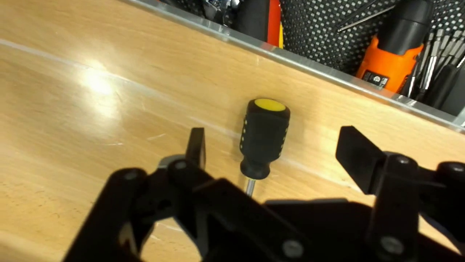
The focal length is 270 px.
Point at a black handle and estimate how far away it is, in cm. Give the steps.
Pixel: (265, 134)
Edges: (240, 143), (281, 151)
Apparent span = √((281 − 240)² + (151 − 143)²) = 42 px
Real span ≈ 3.2 cm
Distance from the camera = focal length × real span ÷ apparent span = 270 × 3.2 ÷ 42 = 20.6 cm
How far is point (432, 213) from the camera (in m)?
0.11
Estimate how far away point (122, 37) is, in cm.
20.8
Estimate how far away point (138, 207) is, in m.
0.10
